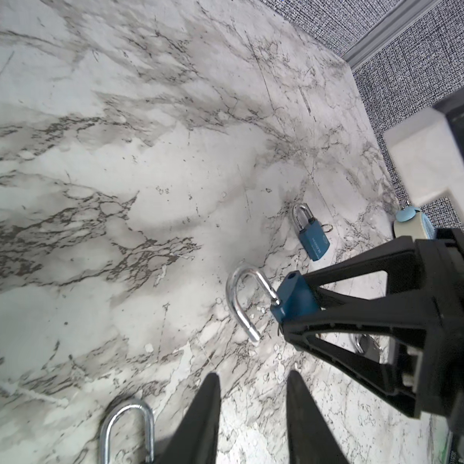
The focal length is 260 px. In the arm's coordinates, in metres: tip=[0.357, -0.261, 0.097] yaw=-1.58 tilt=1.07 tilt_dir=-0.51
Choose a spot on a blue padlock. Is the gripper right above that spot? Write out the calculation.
Blue padlock: pixel (311, 236)
Going straight down, the gripper lands at: (150, 378)
Error right in the picture ≈ 0.157 m
Error up in the picture ≈ 0.127 m
Picture right, in the arm's axes = (cos(yaw), sin(yaw)) = (cos(-1.58), sin(-1.58)) = (-0.009, -1.000)
Picture up, in the arm's axes = (-sin(yaw), cos(yaw)) = (1.000, -0.009)
Move = error right × picture right + error up × picture up = 0.157 × (-0.009, -1.000) + 0.127 × (1.000, -0.009) = (0.126, -0.158) m
New position = tip + move = (0.357, -0.261) + (0.126, -0.158) = (0.483, -0.419) m
Length of the move = √(0.126² + (-0.158)²) = 0.202 m
Lined up (within 0.02 m)? 0.202 ≥ 0.02, so no
